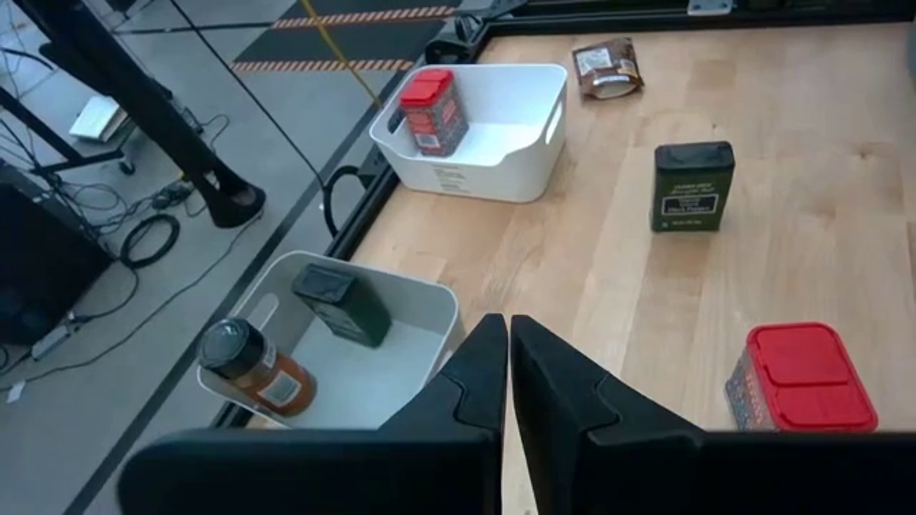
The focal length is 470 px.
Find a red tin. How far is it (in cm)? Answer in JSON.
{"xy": [431, 110], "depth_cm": 51.7}
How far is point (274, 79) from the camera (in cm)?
272.5
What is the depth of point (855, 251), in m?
0.373
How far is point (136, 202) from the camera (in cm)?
230.0
